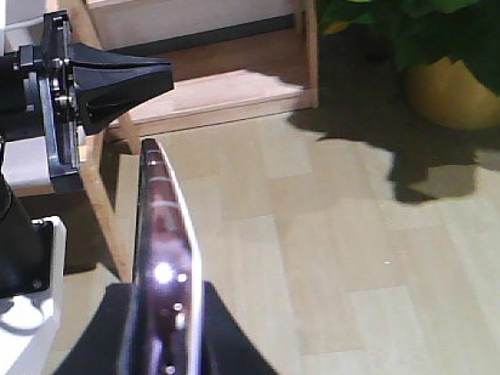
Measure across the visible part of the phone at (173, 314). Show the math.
True size ≈ 1.2 cm
Endpoints: (128, 312), (203, 316)
Apparent size = √((203 − 128)² + (316 − 312)²) = 75 px
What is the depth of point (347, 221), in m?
1.483
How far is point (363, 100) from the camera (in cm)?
174.3
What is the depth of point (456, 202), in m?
1.458
